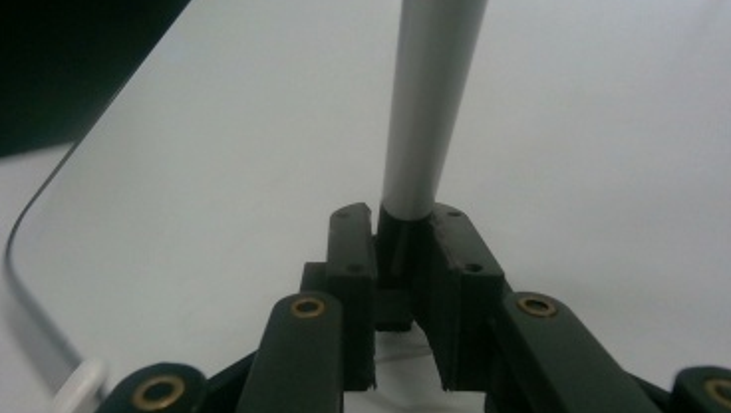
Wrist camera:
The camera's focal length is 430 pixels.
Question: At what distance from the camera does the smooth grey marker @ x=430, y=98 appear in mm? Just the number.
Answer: 69

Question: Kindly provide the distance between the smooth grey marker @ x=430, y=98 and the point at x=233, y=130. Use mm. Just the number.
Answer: 128

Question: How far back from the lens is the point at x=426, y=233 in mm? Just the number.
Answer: 95

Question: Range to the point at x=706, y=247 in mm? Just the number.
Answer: 97

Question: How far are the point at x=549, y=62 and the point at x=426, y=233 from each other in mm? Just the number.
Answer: 78

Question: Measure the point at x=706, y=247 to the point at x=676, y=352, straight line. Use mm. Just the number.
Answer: 25

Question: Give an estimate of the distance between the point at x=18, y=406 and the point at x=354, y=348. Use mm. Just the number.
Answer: 177

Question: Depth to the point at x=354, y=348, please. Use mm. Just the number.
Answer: 76

